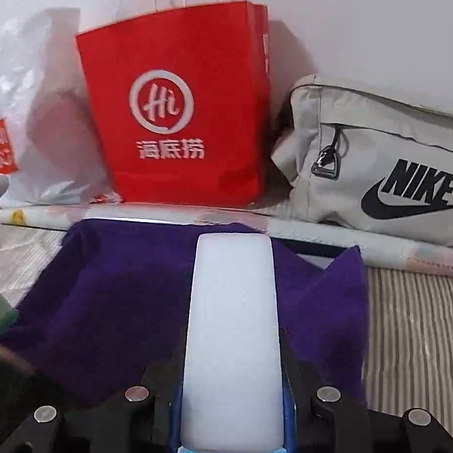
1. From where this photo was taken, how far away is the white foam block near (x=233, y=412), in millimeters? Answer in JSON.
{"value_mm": 80}
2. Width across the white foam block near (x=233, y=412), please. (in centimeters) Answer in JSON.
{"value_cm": 2.9}
